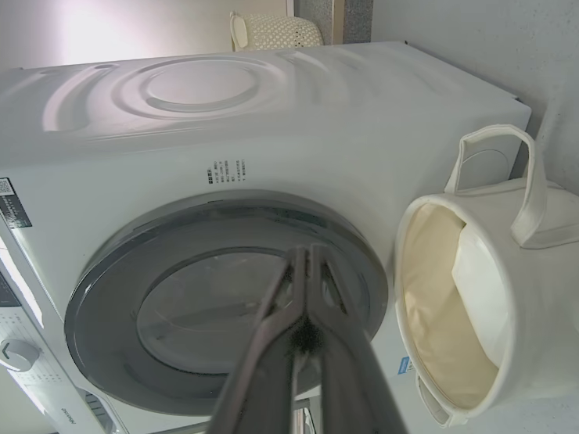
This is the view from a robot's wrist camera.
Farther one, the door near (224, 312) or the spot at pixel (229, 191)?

The door near (224, 312).

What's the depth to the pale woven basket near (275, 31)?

1033mm.

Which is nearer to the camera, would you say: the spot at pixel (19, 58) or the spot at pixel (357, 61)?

The spot at pixel (357, 61).

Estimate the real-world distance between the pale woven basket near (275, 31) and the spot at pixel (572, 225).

877mm.

